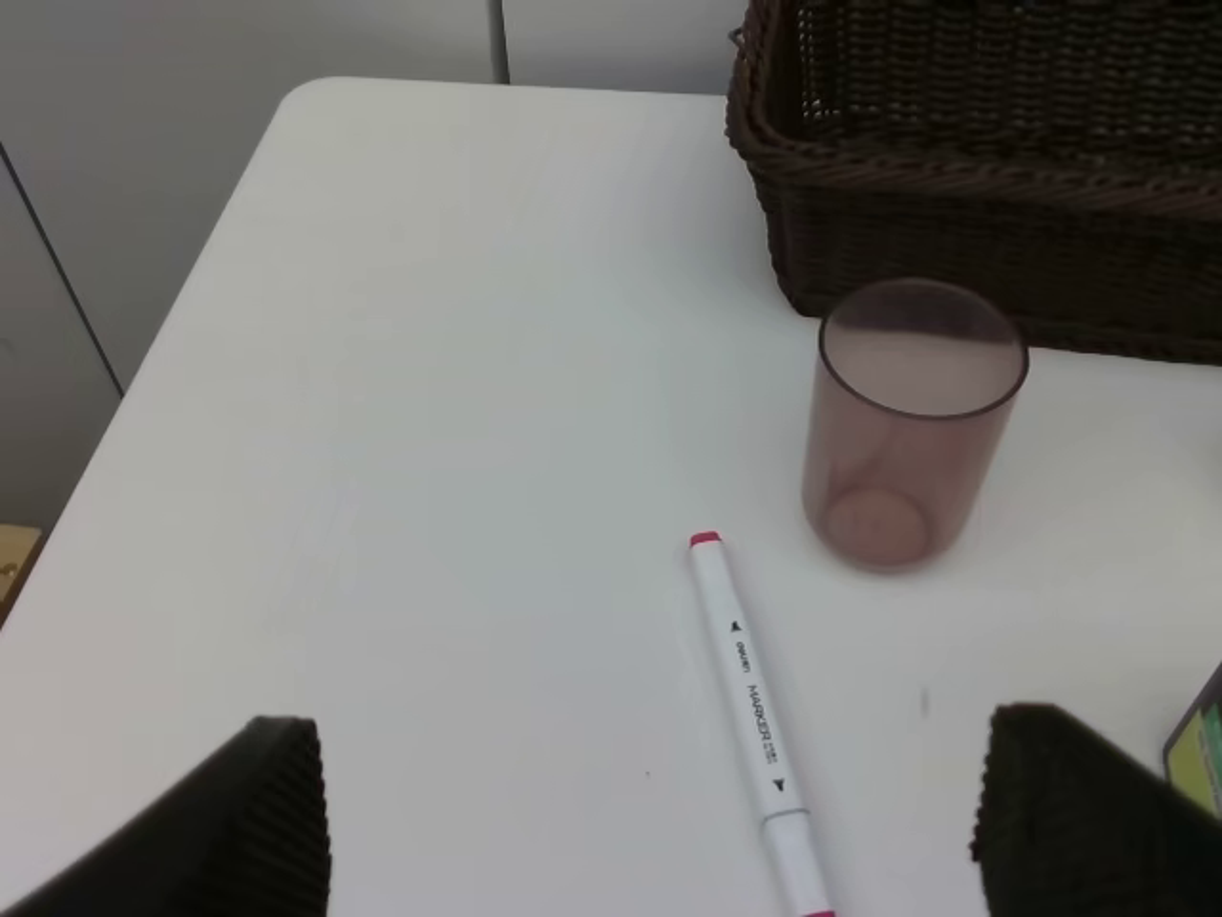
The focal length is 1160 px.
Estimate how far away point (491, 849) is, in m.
0.34
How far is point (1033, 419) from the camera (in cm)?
45.1
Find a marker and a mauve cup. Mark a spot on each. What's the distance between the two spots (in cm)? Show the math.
Marker: at (758, 717), depth ≈ 35.9 cm
Mauve cup: at (913, 426), depth ≈ 34.3 cm
Difference in the image plane ≈ 9.9 cm
Depth difference = 35.9 - 34.3 = 1.6 cm
Total distance = √(difference in the image plane² + depth difference²) = √(9.9² + 1.6²) = 10.0 cm
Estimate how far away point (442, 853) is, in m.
0.34
